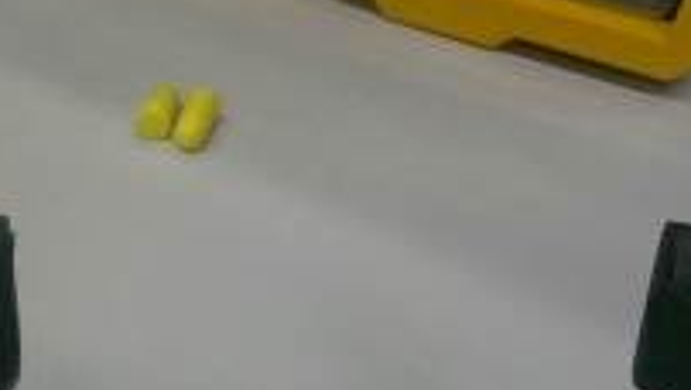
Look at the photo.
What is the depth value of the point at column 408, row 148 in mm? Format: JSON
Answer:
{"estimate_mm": 267}
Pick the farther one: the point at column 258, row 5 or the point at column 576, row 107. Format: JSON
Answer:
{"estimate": "point at column 258, row 5"}
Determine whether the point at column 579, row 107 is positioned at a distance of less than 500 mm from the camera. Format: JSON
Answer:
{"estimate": true}
